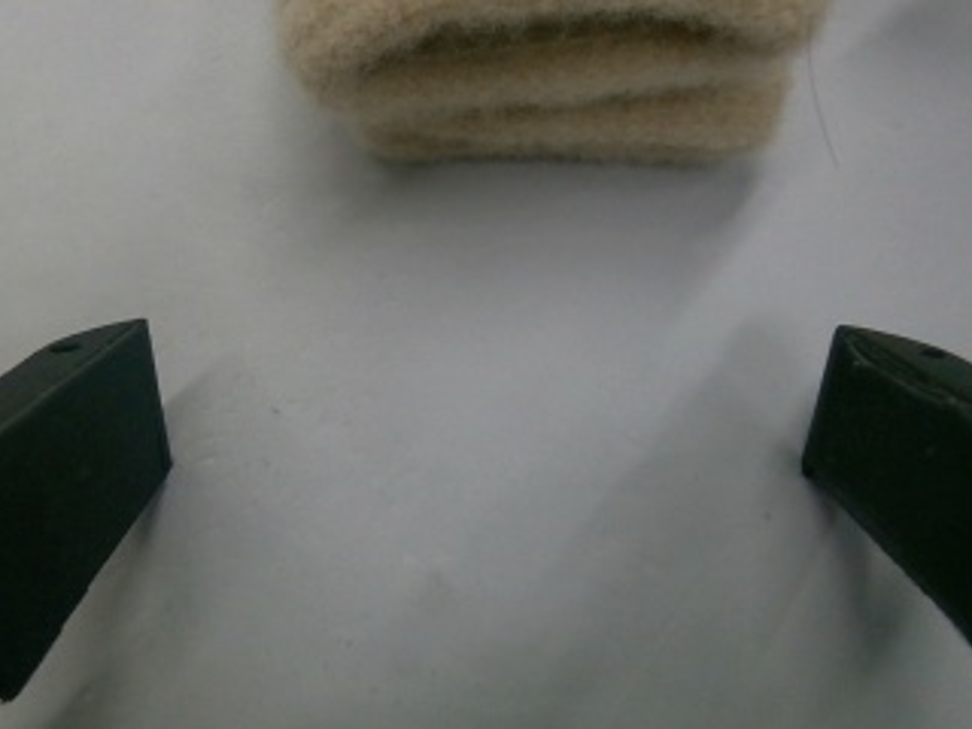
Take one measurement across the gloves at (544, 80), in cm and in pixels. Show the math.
True span ≈ 6.8 cm
Opposite edges: (299, 80), (788, 80)
Span in the image = 788 - 299 = 489 px
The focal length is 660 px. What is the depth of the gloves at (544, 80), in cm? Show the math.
Distance = focal length · true span / span in the image = 660 · 6.8 / 489 = 9.2 cm
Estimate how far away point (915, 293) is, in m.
0.110
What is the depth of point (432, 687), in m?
0.084
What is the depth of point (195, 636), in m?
0.086
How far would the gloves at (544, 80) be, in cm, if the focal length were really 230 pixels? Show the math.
Distance = focal length · true span / span in the image = 230 · 6.8 / 489 = 3.2 cm
